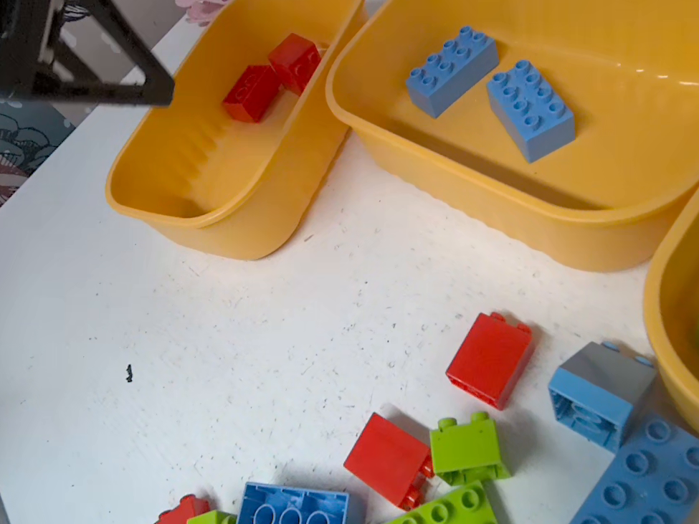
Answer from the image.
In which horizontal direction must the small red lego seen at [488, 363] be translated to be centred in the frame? left
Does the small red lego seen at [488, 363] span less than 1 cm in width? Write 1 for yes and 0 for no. 0
